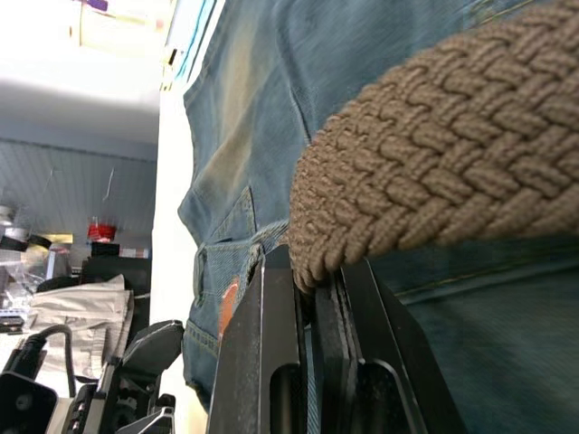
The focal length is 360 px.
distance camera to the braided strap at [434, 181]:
5.6 cm
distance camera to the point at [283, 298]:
6.7 cm
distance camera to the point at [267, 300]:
6.6 cm
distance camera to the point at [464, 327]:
9.5 cm
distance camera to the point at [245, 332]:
6.4 cm
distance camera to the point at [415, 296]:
9.8 cm
